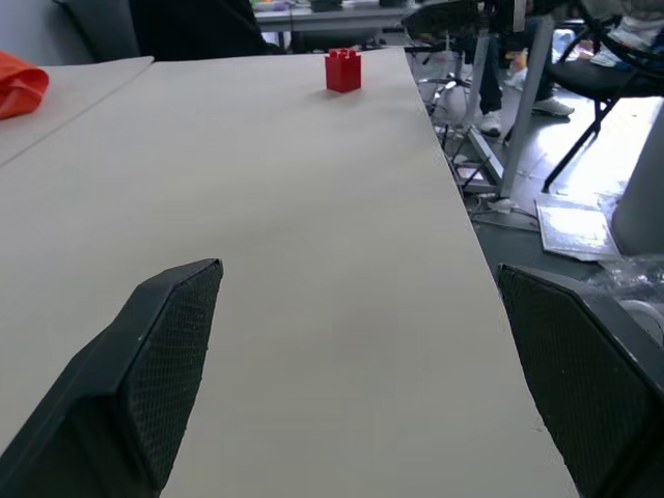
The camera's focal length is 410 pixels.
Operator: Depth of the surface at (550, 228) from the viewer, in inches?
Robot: The range from the camera to the surface at (550, 228) is 58.1 inches.
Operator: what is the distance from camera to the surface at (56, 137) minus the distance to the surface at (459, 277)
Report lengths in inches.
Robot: Depth-wise, the surface at (56, 137) exceeds the surface at (459, 277) by 9.3 inches.
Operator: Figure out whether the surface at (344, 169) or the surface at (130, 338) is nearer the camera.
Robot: From the camera's viewpoint, the closer of the surface at (130, 338) and the surface at (344, 169) is the surface at (130, 338).
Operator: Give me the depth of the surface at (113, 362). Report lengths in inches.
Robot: The surface at (113, 362) is at a depth of 2.4 inches.
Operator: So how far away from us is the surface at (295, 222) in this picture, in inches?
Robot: The distance between the camera and the surface at (295, 222) comes out to 11.0 inches.
